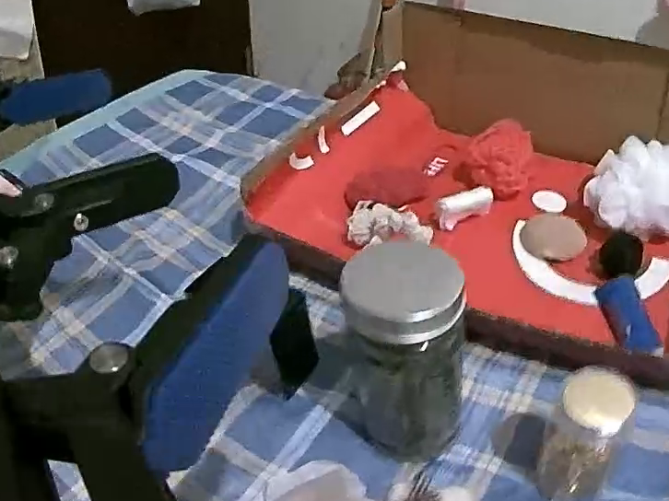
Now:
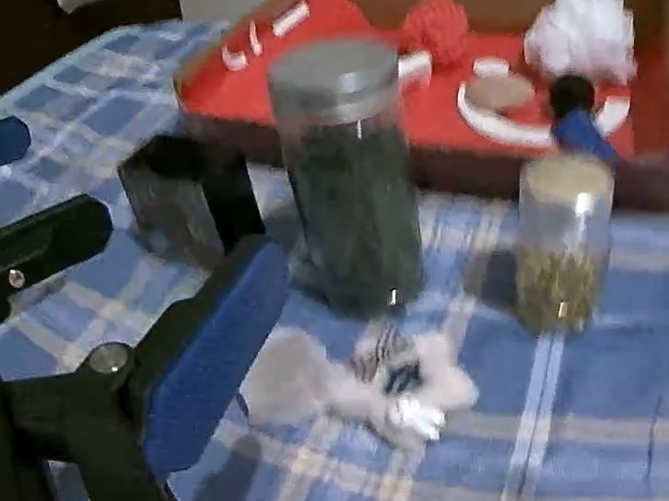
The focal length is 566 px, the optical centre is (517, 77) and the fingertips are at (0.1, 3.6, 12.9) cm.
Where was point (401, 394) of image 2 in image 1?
out of view
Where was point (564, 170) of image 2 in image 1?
[598, 386]
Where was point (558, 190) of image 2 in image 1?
[589, 411]
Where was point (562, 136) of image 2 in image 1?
[605, 302]
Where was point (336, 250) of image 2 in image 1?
[383, 402]
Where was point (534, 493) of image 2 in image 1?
out of view
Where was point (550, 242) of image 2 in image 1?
[575, 437]
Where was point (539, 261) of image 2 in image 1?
[563, 442]
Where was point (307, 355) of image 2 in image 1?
[347, 490]
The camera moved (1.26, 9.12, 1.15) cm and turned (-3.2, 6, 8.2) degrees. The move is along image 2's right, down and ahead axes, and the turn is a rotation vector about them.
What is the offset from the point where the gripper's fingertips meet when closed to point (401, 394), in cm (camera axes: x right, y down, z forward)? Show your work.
In image 1: out of view, so can't triangulate
Depth ~ 20.4 cm
Right of the camera ~ -4.8 cm
Down from the camera ~ 13.1 cm
Offset = (right, down, depth) - fingertips = (-4.8, 13.1, 20.4) - (0.1, 3.6, 12.9) = (-4.9, 9.5, 7.5) cm
Would closing now pinch that exact spot? no
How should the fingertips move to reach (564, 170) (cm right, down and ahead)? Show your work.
In image 1: (598, 386)
Lens distortion: too large to triangulate
Depth ~ 24.1 cm
Right of the camera = (x - centre x) * depth / focal length = (564 - 517) * 24.1 / 566 = 2.0 cm
Down from the camera = (y - centre y) * depth / focal length = (170 - 77) * 24.1 / 566 = 4.0 cm
Offset = (right, down, depth) - fingertips = (2.0, 4.0, 24.1) - (0.1, 3.6, 12.9) = (1.9, 0.4, 11.2) cm
Would closing now pinch that exact spot? no
